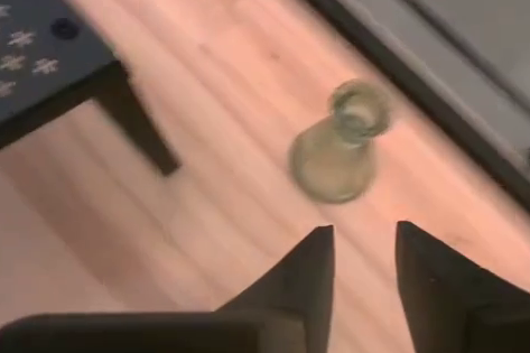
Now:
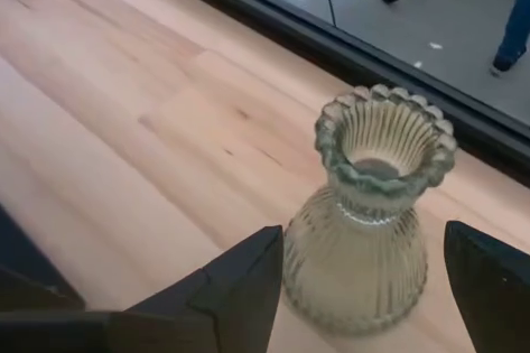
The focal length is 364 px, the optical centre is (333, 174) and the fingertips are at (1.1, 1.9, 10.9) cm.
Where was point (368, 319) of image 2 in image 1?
[336, 195]
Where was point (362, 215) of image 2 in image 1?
[345, 140]
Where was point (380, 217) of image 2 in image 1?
[353, 143]
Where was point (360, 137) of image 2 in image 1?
[352, 106]
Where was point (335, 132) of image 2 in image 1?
[343, 97]
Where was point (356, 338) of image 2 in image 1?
[327, 204]
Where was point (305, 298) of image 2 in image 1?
[305, 178]
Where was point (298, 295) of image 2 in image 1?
[301, 175]
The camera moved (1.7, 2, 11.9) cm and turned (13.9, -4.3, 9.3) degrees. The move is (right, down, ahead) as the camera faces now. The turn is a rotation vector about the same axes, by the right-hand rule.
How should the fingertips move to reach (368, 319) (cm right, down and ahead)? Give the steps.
Match in image 1: (336, 195)
Lens distortion: small
Corrected for the turn = (336, 195) rotated by (-13.9, 4.3, -9.3) degrees = (375, 283)
Parallax in y = 283 - 319 = -36 px
Pixels from centre = 283 - 174 = 109 px
Depth = (focal length * move down - pixels from centre * move ahead) / parallax = (364 * 2 - 109 * 11.9) / (-36) = (728 - 1297.1) / (-36) = -569.1 / (-36) = 15.8 cm
Right of the camera = (x - centre x) * depth / focal length = (368 - 333) * 15.8 / 364 = 1.5 cm
Down from the camera = (y - centre y) * depth / focal length = (319 - 174) * 15.8 / 364 = 6.3 cm
From the fingertips = (right, down, depth) - fingertips = (1.5, 6.3, 15.8) - (1.1, 1.9, 10.9) = (0.4, 4.4, 4.9) cm
Between the fingers? no
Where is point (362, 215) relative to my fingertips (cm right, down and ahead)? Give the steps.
Match in image 1: (345, 140)
Lens distortion: small, but there's too little parallax to triangulate reliably
Depth by eye ~ 11.4 cm
Right of the camera = (x - centre x) * depth / focal length = (362 - 333) * 11.4 / 364 = 0.9 cm
Down from the camera = (y - centre y) * depth / focal length = (215 - 174) * 11.4 / 364 = 1.3 cm
From the fingertips = (right, down, depth) - fingertips = (0.9, 1.3, 11.4) - (1.1, 1.9, 10.9) = (-0.2, -0.6, 0.5) cm
Between the fingers? maybe
